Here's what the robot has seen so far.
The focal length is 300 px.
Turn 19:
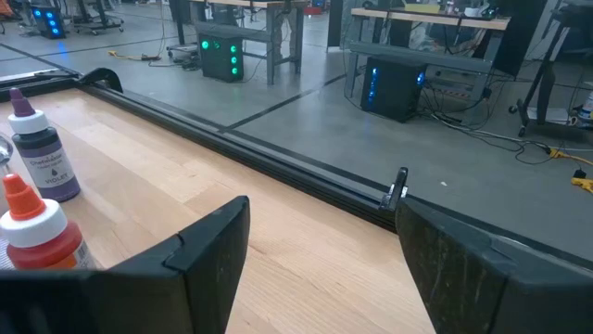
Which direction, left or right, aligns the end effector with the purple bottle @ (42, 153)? left
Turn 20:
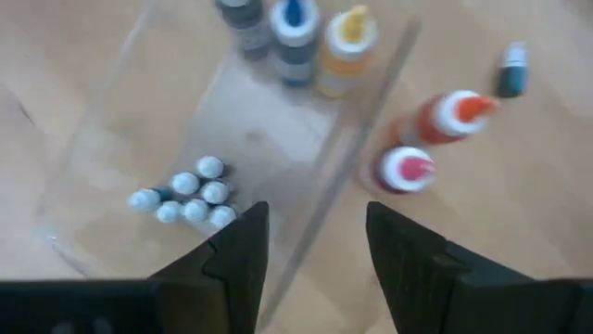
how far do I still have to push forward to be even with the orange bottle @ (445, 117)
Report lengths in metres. 0.089
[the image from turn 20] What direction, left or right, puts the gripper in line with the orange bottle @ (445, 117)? right
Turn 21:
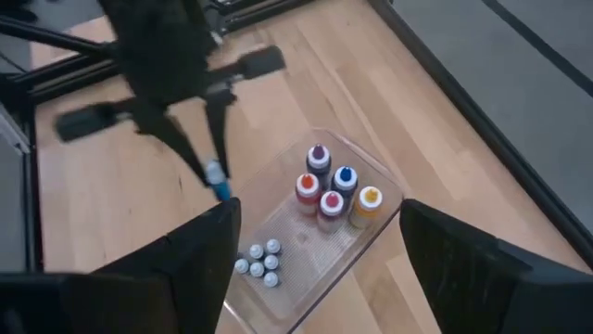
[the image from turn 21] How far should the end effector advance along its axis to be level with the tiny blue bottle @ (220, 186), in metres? 0.158
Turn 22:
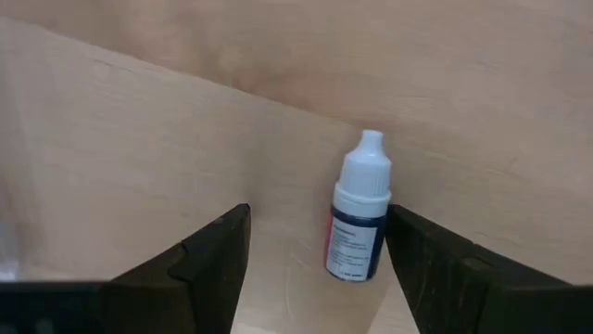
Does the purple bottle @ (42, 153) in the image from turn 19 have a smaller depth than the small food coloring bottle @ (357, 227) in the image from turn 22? No
